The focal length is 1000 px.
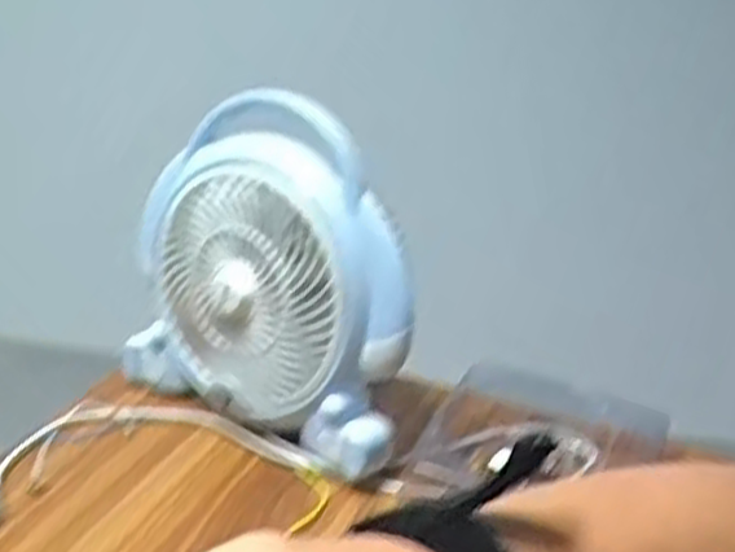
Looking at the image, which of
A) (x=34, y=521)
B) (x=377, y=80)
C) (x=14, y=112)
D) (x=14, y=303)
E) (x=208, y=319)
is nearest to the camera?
(x=34, y=521)

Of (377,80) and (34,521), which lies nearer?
(34,521)

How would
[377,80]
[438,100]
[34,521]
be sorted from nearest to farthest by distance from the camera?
1. [34,521]
2. [438,100]
3. [377,80]

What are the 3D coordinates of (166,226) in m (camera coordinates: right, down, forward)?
(-0.170, -0.042, 0.851)

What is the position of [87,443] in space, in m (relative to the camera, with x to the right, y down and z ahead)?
(-0.232, 0.139, 0.834)

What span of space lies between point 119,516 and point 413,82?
0.448 metres

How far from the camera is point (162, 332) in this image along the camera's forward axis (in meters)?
0.867

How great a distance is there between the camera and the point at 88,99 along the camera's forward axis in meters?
1.454

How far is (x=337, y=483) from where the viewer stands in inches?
29.72

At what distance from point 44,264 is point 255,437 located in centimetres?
106.0

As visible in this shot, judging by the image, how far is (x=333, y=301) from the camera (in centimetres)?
73.7

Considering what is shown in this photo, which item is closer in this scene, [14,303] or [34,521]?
[34,521]

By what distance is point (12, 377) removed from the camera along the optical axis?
1.897 metres

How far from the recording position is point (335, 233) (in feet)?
2.469

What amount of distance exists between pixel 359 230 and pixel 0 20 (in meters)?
0.966

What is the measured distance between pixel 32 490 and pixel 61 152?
0.908 meters

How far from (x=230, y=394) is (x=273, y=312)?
0.089 metres

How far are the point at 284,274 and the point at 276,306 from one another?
0.083ft

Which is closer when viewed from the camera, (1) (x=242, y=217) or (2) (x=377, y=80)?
(1) (x=242, y=217)

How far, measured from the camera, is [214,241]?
798 millimetres

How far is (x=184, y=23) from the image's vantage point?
1.233 metres

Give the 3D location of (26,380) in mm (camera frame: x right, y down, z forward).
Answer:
(-639, 195, 1893)

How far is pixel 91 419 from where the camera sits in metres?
0.835
